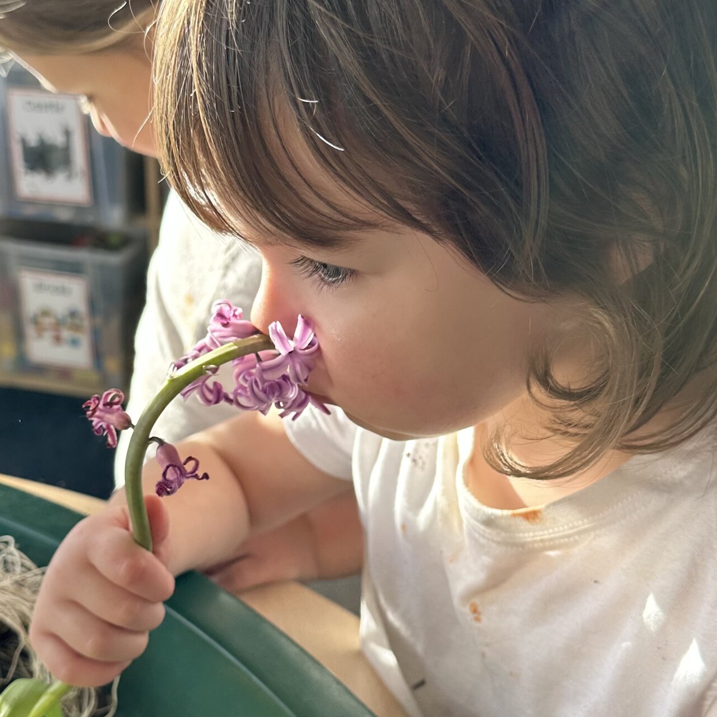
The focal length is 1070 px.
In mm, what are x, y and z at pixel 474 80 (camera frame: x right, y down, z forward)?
(37, -90, 353)

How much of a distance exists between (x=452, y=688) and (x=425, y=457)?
136mm

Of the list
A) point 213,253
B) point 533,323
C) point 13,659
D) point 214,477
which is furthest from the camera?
point 213,253

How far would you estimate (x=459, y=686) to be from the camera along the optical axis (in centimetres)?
61

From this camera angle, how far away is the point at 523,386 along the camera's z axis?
1.53 feet

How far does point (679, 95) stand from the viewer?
379mm

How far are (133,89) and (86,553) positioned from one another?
1.06 feet

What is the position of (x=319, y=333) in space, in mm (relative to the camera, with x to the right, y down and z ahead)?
(-15, -10, 411)

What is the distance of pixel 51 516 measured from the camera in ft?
2.05

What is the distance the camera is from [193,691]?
21.4 inches

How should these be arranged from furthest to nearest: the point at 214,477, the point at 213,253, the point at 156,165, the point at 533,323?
1. the point at 156,165
2. the point at 213,253
3. the point at 214,477
4. the point at 533,323

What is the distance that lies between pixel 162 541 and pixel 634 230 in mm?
297

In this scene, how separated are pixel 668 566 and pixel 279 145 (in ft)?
0.90

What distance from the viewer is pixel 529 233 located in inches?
15.1

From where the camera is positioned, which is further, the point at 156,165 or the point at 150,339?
the point at 156,165

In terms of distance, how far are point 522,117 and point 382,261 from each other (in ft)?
0.23

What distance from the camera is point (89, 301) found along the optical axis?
192 cm

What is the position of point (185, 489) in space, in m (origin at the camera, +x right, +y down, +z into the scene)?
(-0.11, 0.08, 0.66)

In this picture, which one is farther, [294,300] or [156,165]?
[156,165]

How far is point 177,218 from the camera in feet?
2.91

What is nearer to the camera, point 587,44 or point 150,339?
point 587,44

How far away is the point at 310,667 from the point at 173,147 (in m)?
0.26

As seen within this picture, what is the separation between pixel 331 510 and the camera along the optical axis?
0.79m
